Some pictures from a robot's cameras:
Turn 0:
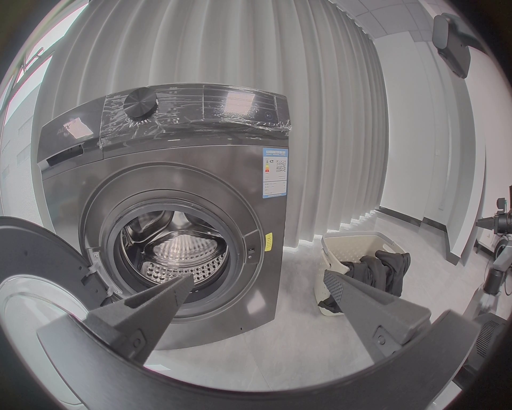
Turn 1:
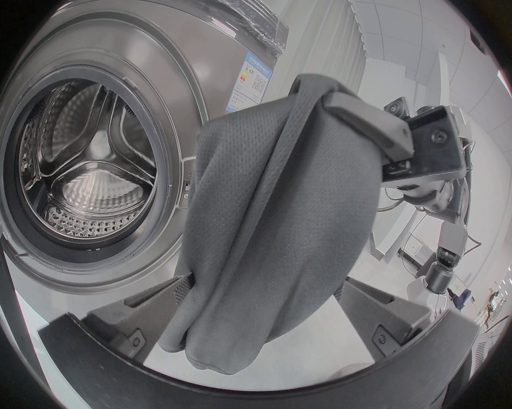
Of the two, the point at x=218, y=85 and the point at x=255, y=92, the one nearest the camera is the point at x=218, y=85.
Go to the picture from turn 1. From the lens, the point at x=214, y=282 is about 8.5 centimetres away.
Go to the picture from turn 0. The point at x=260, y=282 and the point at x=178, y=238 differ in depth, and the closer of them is the point at x=260, y=282.
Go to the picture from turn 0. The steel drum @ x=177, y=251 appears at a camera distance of 54.6 centimetres.
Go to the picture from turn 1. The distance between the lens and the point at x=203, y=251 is 8.0 centimetres.
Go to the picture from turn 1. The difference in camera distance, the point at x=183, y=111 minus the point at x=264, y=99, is -6.6 centimetres.
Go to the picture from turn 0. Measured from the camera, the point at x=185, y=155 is 21.9 centimetres away.
